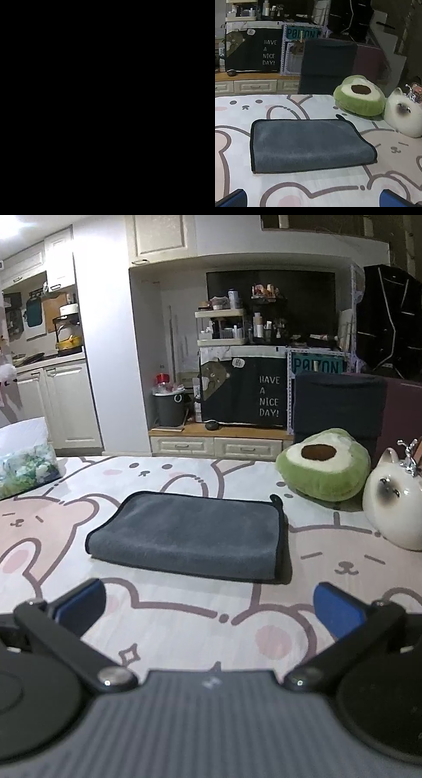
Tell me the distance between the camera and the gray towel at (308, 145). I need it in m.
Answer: Around 0.48 m.
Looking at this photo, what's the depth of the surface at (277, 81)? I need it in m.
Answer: Around 2.20 m.
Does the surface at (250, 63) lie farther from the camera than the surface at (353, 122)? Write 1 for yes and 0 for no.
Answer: 1
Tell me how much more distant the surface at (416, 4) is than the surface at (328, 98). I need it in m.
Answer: Around 1.39 m.
